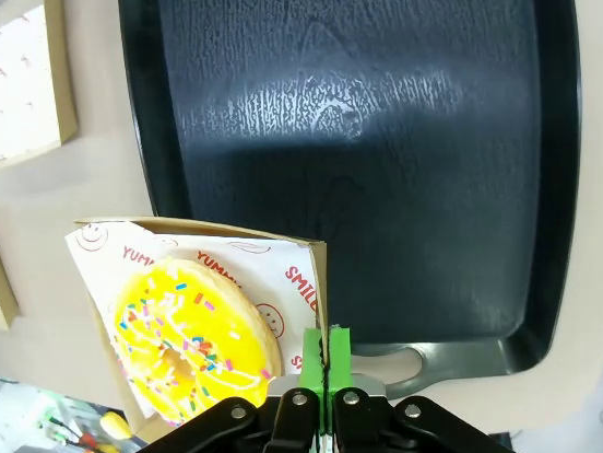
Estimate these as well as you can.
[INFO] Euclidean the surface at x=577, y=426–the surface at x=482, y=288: 1.779m
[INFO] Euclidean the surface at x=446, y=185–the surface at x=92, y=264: 0.211m
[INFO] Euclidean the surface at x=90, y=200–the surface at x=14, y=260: 0.163m
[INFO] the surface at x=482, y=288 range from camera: 0.267m
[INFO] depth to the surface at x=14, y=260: 0.366m
